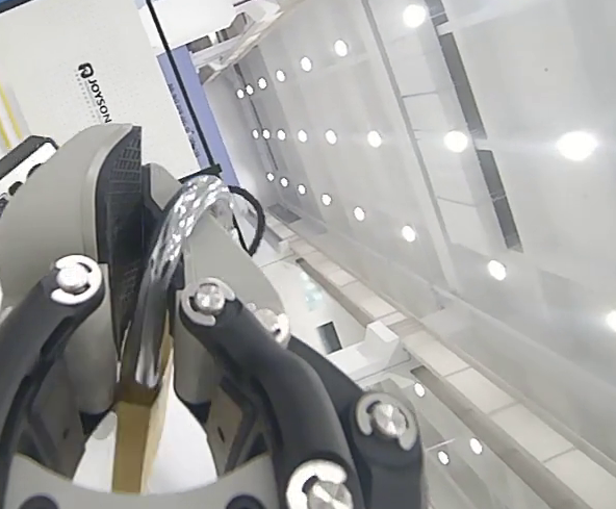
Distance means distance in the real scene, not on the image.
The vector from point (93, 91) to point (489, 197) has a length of 5.19 m.
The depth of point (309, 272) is 8.01 m.
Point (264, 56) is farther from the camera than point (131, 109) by 5.15 m.
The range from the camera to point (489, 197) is 6.70 m.
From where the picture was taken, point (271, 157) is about 8.39 m away.
